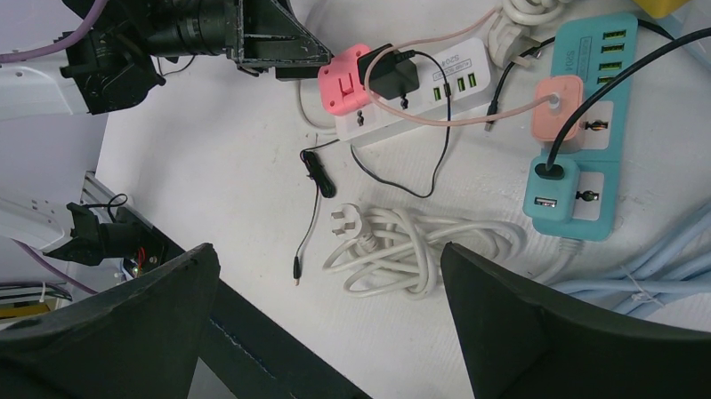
Someone told to hand over the left one of the teal plastic power strip @ (x=596, y=41) and the white rectangular plastic power strip @ (x=368, y=125), as seen in this photo, gives the teal plastic power strip @ (x=596, y=41). Was that wrong?
Options: yes | no
yes
If someone who confuses left with right were asked to point at the object on the left here, which would they point at, the teal plastic power strip @ (x=596, y=41) or the white rectangular plastic power strip @ (x=368, y=125)?
Options: the white rectangular plastic power strip | the teal plastic power strip
the teal plastic power strip
If the photo were a map with north at the top, would the white rectangular plastic power strip @ (x=368, y=125) be south of the teal plastic power strip @ (x=596, y=41)?
Options: no | yes
yes
